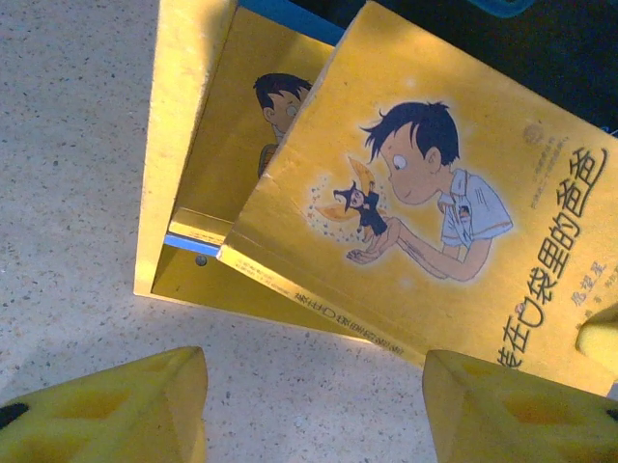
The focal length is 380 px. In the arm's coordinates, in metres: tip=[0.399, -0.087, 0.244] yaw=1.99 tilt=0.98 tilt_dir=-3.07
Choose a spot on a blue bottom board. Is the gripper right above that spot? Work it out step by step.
Blue bottom board: pixel (191, 243)
Where the gripper would land: (178, 389)
Error right in the image ≈ -0.022 m, after correcting for the viewing angle (in raw pixels, the point is right of the landing spot)
Error up in the image ≈ 0.063 m
Image right, in the arm's axes = (cos(yaw), sin(yaw)) = (cos(1.99), sin(1.99)) = (-0.407, 0.913)
Image up, in the arm's axes = (-sin(yaw), cos(yaw)) = (-0.913, -0.407)
Move = error right × image right + error up × image up = -0.022 × (-0.407, 0.913) + 0.063 × (-0.913, -0.407) = (-0.049, -0.046) m
Target = tip + move = (0.399, -0.087) + (-0.049, -0.046) = (0.350, -0.133) m
Length of the move = √((-0.049)² + (-0.046)²) = 0.067 m
Lined up (within 0.02 m)? 0.067 ≥ 0.02, so no
